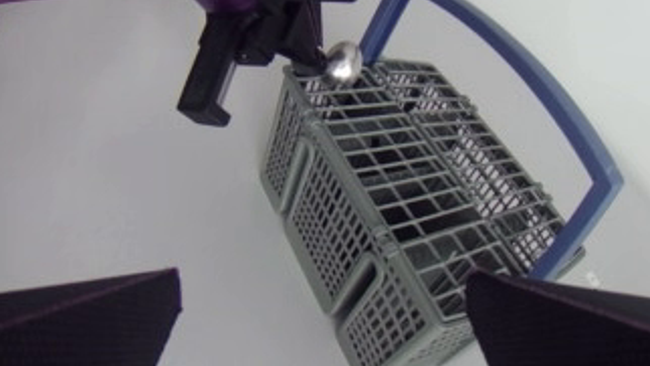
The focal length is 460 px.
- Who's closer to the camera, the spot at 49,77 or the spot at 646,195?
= spot at 49,77
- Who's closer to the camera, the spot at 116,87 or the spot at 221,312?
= spot at 221,312
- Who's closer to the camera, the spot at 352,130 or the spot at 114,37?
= spot at 352,130
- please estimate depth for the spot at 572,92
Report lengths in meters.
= 0.719
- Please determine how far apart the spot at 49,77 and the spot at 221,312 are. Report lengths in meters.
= 0.317
